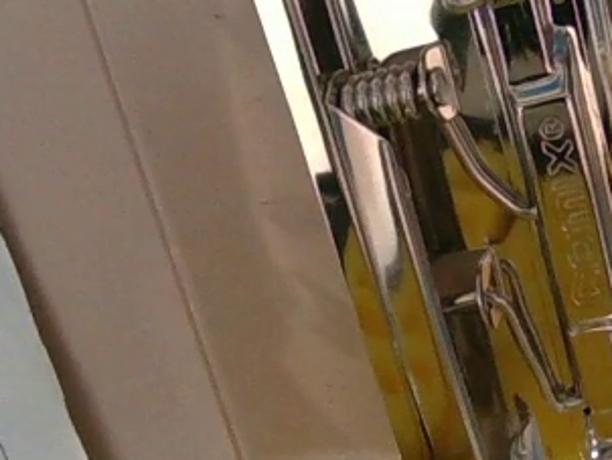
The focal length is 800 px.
- What's the range from the camera to the chrome spring clip at x=483, y=134?
a. 6.0 centimetres
b. 8.7 centimetres
c. 2.9 centimetres
d. 4.1 centimetres
- b
- What depth would a depth sensor at the camera report for the spot at pixel x=21, y=388?
a. 17.0 centimetres
b. 40.8 centimetres
c. 11.0 centimetres
d. 26.4 centimetres
- c
- Give me the depth of the spot at pixel x=31, y=276.
a. 10.6 centimetres
b. 17.0 centimetres
c. 6.6 centimetres
- a
